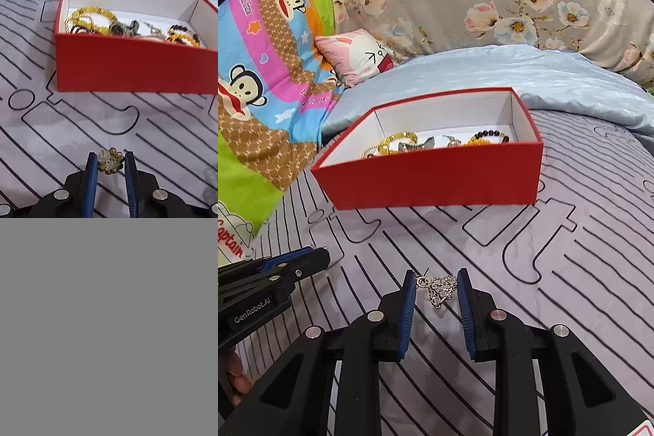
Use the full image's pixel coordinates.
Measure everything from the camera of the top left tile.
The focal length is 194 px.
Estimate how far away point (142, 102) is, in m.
0.191
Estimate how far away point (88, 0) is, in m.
0.274
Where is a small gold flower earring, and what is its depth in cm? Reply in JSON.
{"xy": [110, 163], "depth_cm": 12.8}
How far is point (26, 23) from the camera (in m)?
0.238
